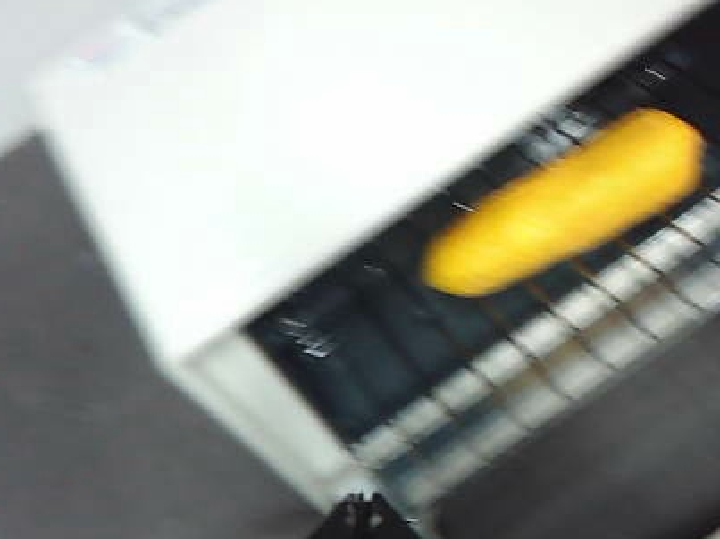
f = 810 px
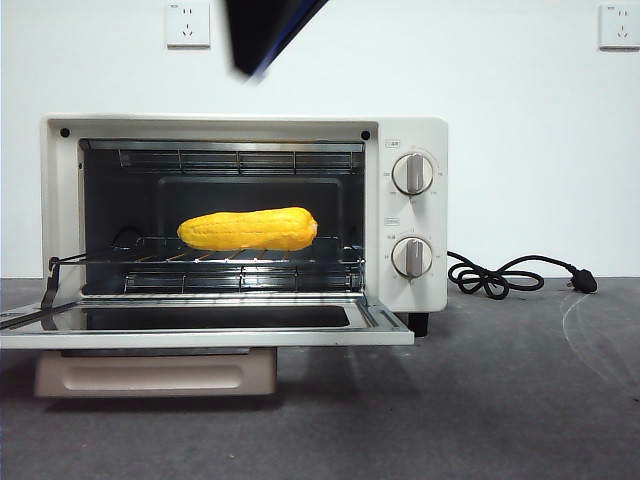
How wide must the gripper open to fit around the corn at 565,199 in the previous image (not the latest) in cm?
~3.9 centimeters.
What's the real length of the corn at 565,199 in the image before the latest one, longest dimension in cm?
~13.2 centimeters.
